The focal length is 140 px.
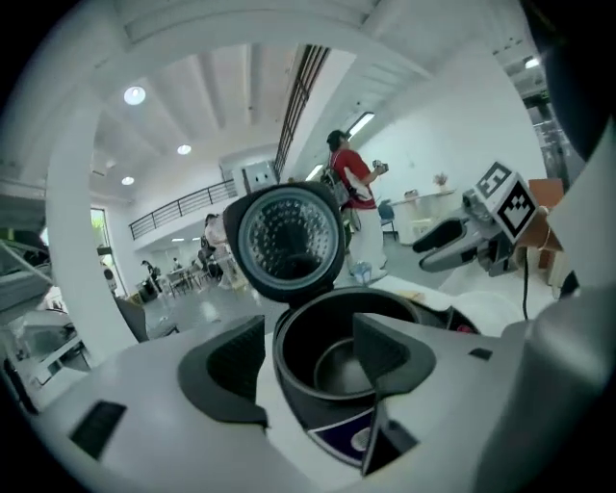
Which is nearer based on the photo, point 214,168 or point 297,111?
point 297,111

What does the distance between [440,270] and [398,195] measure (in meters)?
2.867

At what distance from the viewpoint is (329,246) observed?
0.361 metres

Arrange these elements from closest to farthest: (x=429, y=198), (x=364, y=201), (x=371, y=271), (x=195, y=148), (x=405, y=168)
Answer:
(x=371, y=271)
(x=364, y=201)
(x=429, y=198)
(x=405, y=168)
(x=195, y=148)

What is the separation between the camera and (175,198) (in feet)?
13.598

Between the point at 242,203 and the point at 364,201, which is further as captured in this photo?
the point at 364,201

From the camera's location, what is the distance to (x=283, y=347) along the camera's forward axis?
225 mm

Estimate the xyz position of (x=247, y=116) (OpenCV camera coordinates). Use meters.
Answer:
(-2.166, -4.633, 3.970)

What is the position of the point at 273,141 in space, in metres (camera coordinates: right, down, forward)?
(-1.369, -4.139, 4.987)

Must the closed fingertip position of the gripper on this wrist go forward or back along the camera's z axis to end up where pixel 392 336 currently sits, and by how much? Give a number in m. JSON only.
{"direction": "back", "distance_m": 0.059}

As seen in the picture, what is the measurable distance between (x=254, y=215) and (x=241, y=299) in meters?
2.328

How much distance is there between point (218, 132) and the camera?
4.101m

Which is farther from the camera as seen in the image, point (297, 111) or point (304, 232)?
point (297, 111)

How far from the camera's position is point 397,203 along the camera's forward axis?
2.054 metres

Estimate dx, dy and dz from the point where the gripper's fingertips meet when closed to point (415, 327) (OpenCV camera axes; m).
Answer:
(0.041, -0.015, -0.058)

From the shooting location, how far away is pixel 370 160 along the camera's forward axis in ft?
8.766

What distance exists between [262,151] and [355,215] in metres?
5.382

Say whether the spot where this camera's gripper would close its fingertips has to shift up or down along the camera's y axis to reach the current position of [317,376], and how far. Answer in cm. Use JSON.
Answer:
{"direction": "down", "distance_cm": 23.5}

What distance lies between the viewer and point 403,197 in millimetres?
2317

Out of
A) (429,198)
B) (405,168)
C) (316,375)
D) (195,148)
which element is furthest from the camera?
(195,148)

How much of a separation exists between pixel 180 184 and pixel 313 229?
6441 millimetres

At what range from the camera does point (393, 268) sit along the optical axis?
164.9 centimetres

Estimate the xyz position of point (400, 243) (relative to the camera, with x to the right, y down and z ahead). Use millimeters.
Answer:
(1573, -29, 2225)

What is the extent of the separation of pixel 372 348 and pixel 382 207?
9.589 feet

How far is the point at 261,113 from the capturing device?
4.014 metres

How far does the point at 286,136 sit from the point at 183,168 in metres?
4.076

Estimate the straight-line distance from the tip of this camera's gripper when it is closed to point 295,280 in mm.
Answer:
234
